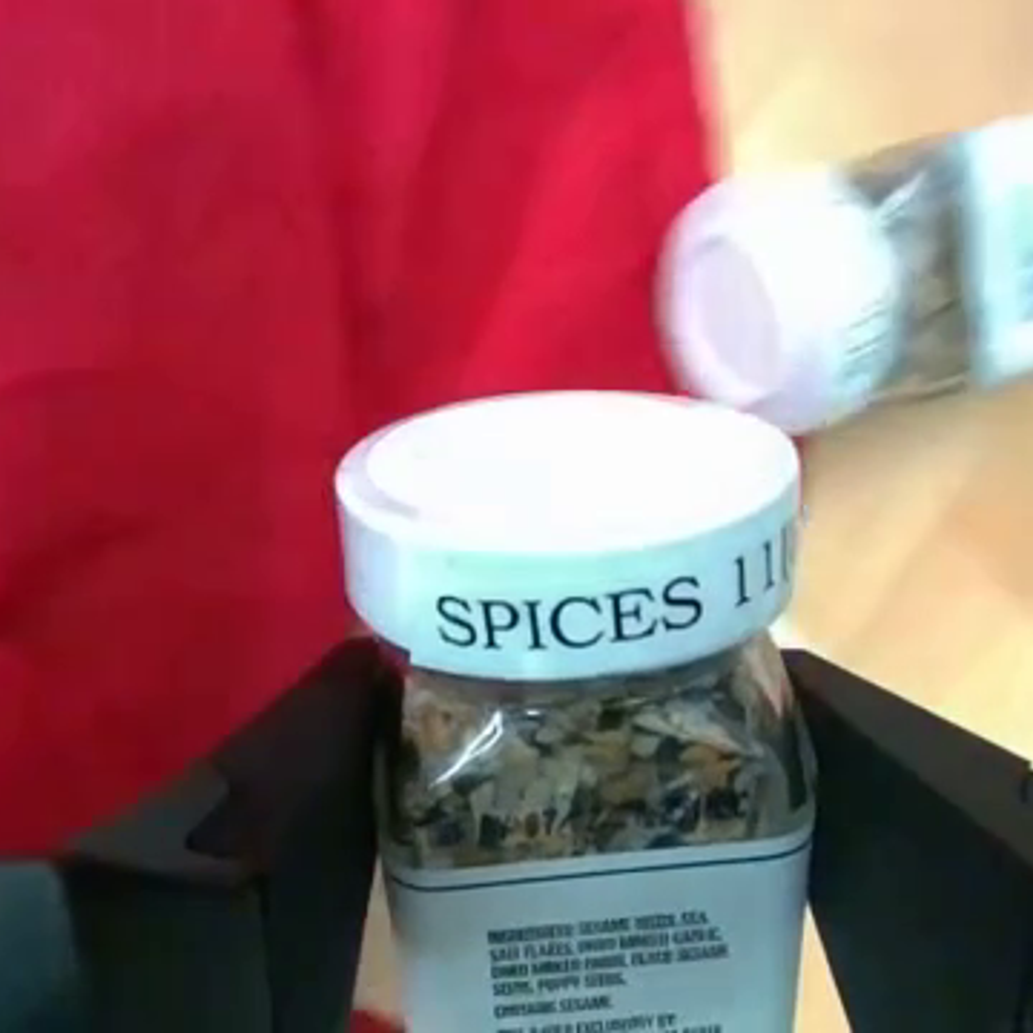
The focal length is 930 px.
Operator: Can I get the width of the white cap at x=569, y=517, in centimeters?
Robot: 4.1 centimeters
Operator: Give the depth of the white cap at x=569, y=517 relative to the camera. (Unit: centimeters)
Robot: 8.1 centimeters
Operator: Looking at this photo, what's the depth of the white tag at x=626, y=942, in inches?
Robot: 3.4 inches
